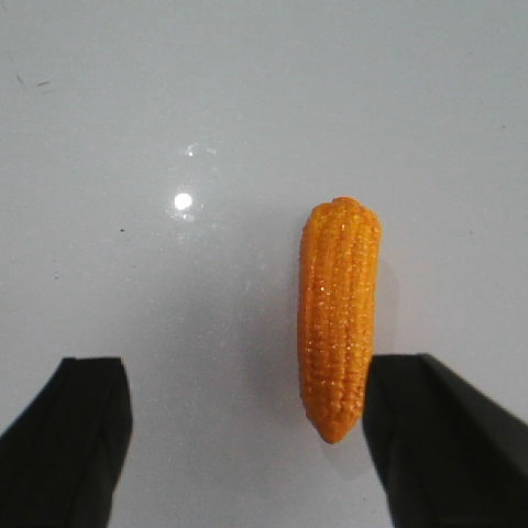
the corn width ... 4.0 cm
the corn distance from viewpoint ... 30.8 cm
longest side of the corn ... 13.7 cm
